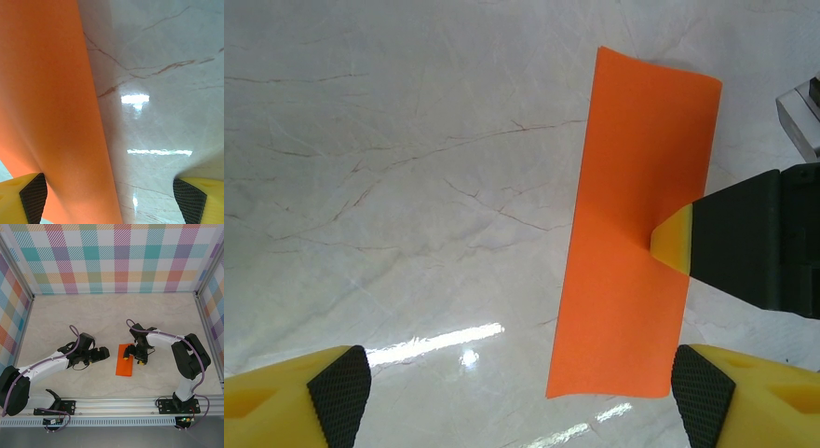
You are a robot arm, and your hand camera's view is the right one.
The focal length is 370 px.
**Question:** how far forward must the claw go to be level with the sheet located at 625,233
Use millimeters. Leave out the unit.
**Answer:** 125

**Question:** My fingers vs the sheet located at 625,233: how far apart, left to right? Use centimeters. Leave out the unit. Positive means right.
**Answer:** 6.4

